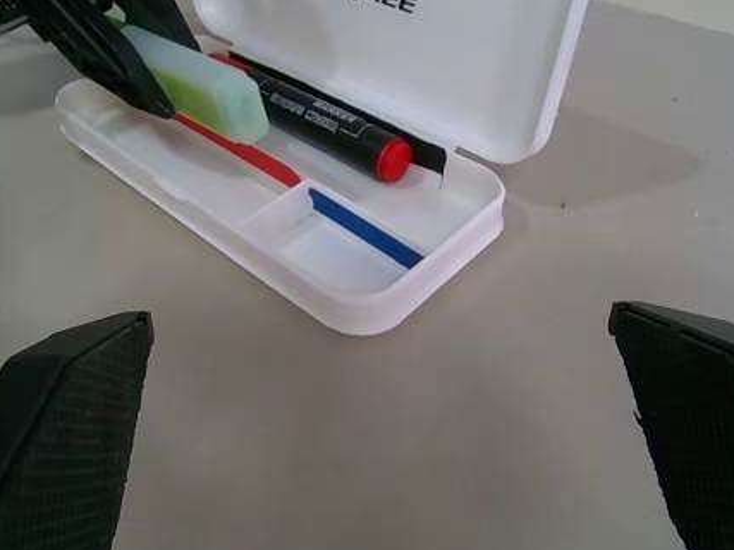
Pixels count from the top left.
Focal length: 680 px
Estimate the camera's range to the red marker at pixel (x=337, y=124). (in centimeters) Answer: 27.8 cm from the camera.
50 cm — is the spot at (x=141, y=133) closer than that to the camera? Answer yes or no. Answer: yes
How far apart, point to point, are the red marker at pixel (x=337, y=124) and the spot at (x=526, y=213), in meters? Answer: About 0.084 m, straight-line.
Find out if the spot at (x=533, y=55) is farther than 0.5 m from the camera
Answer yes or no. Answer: no
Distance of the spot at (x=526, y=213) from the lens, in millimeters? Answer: Maybe 268 mm.
